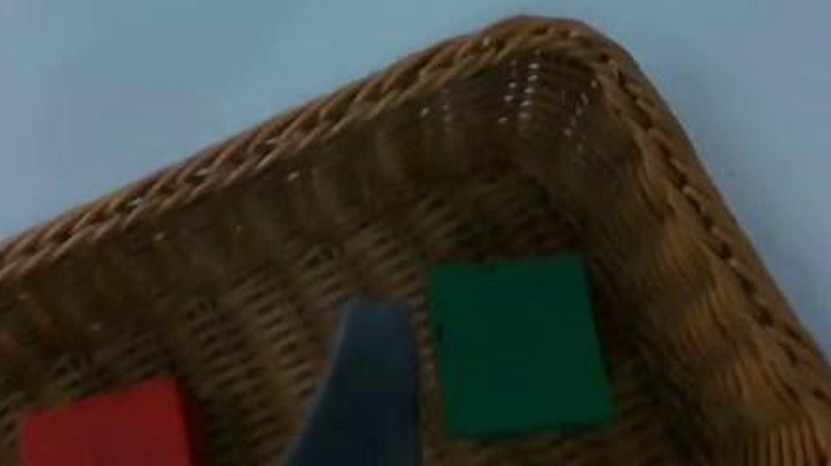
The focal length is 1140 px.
Query: The green cube at (517, 342) is how far from the camera? No need to be exact.
Result: 0.35 m or so.
Query: How far apart, point to point, are the green cube at (517, 342) and the red cube at (106, 436)? No need to be exact.
Result: It's about 0.13 m.
Query: From this photo, how wide is the green cube at (517, 342)? No need to be exact.
Result: That'd be about 0.05 m.
